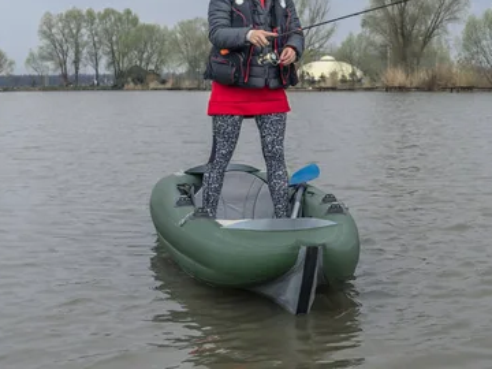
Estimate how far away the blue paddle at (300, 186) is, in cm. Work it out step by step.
Edges: (315, 163), (290, 218)
Physical span ≈ 39.1 cm
Apparent span = √((315 - 290)² + (218 - 163)²) = 60 px
Focal length ≈ 860 px
Depth = focal length · physical span / apparent span = 860 · 39.1 / 60 = 560.4 cm
